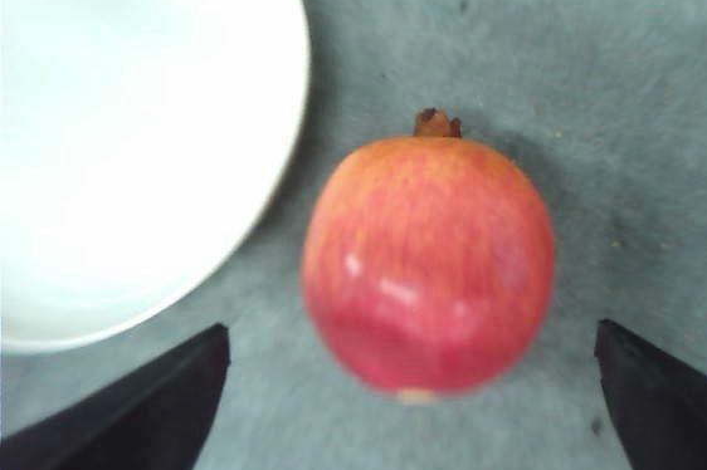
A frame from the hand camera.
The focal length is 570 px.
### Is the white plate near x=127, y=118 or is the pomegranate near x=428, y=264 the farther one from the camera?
The white plate.

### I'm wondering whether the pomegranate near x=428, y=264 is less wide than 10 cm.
Yes.

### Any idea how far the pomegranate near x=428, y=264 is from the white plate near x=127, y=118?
About 17.3 cm.

